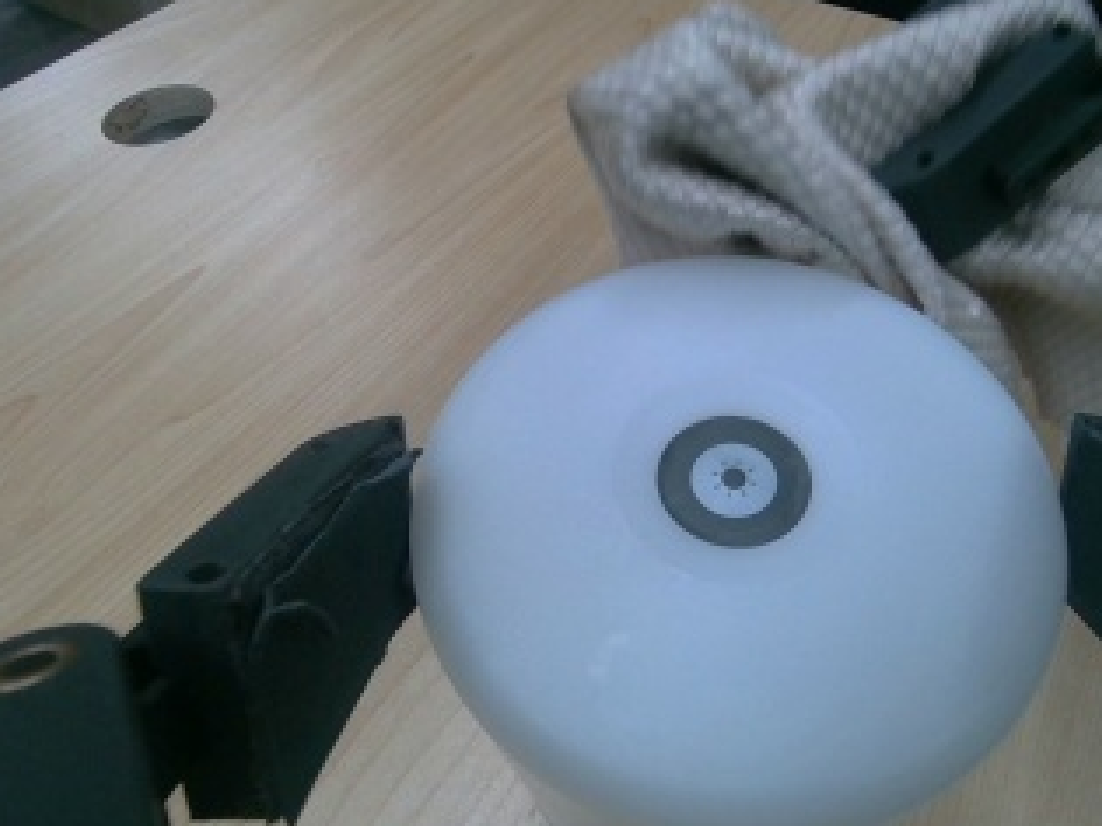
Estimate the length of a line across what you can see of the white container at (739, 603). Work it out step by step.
True span ≈ 7.0 cm
Edges: (414, 544), (1061, 544)
Apparent span = 1061 - 414 = 647 px
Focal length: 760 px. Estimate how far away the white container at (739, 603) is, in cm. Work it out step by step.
Depth = focal length * true span / apparent span = 760 * 7.0 / 647 = 8.2 cm
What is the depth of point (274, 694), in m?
0.066
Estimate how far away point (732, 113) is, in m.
0.110
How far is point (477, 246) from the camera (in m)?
0.298
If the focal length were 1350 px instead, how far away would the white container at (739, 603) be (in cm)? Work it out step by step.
Depth = focal length * true span / apparent span = 1350 * 7.0 / 647 = 14.6 cm
